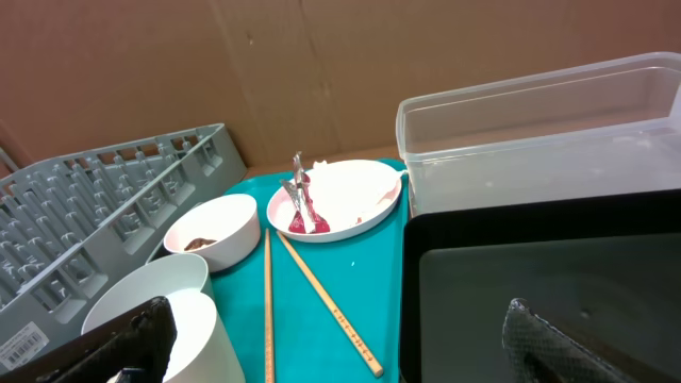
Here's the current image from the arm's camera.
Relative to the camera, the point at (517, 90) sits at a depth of 44.6 cm.
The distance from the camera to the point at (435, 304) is 29.7 cm.
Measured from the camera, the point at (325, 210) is 47.3 cm away.
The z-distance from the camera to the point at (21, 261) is 52.7 cm.
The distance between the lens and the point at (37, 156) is 82.9 cm.
